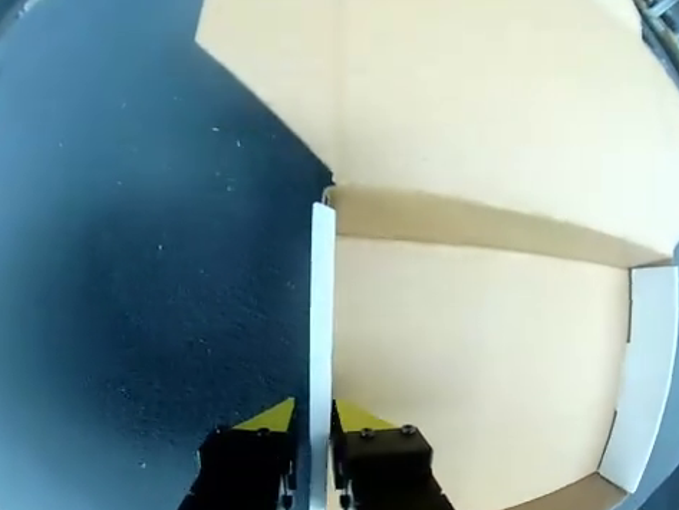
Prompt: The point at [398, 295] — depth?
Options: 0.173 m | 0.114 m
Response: 0.114 m

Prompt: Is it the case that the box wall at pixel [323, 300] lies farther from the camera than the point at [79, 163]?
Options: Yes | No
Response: No

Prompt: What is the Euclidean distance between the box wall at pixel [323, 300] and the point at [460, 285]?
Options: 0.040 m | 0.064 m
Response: 0.064 m

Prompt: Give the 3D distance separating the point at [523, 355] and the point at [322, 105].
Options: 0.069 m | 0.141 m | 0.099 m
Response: 0.141 m

